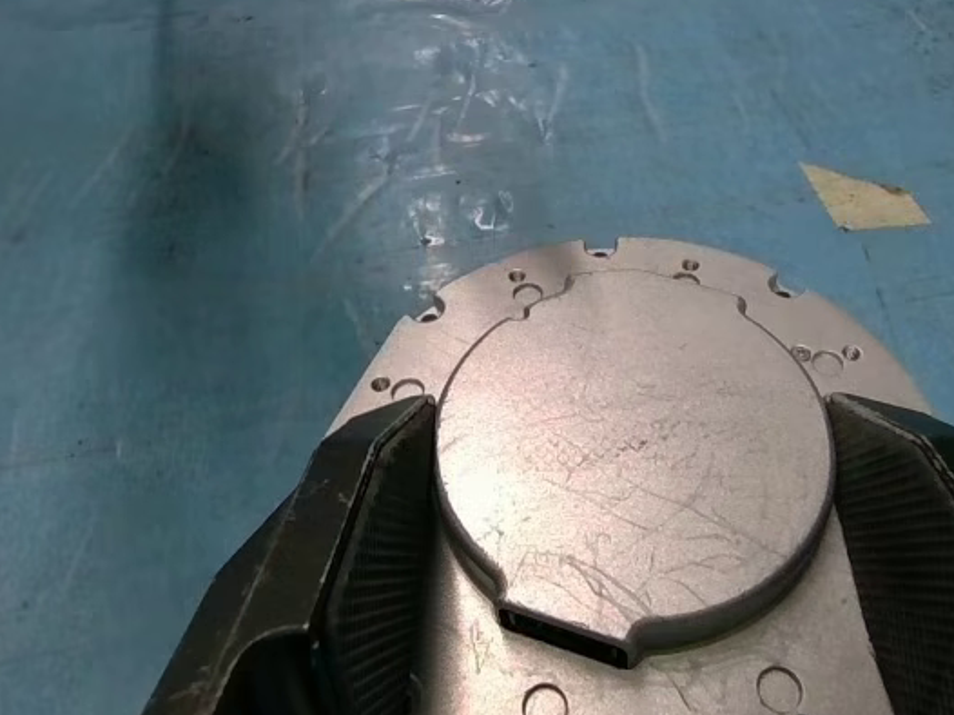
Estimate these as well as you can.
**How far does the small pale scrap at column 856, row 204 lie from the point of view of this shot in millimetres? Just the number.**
188

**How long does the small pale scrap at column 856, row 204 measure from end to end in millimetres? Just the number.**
29

